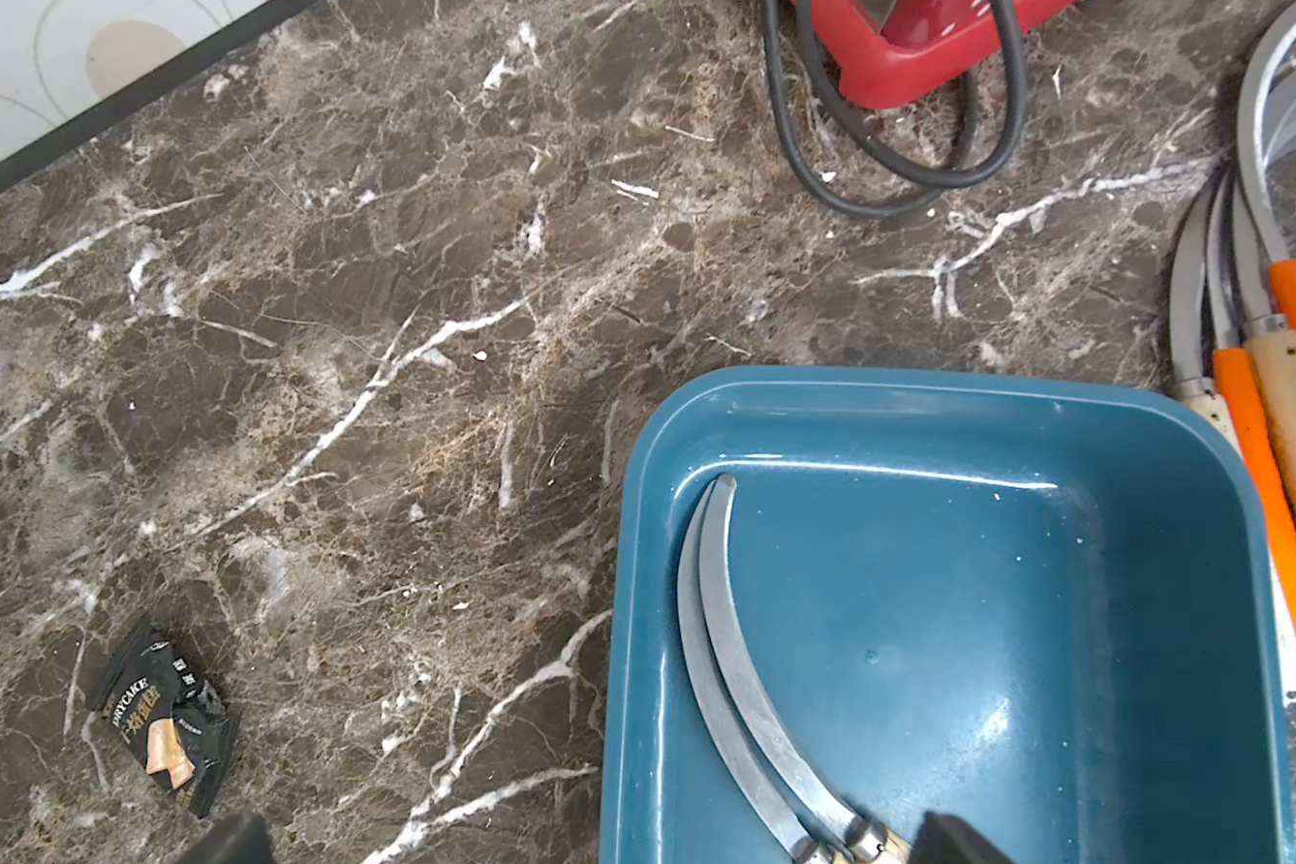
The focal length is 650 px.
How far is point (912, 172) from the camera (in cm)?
27.2
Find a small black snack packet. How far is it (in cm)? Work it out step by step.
Position in the image: (159, 704)
Edge pixels: (111, 661), (224, 774)
Apparent size = √((224 - 111)² + (774 - 661)²) = 160 px
Actual size ≈ 7.7 cm
Depth = focal length × actual size / apparent size = 650 × 7.7 / 160 = 31.3 cm
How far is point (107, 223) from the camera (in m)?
0.355
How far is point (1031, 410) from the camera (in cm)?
26.6
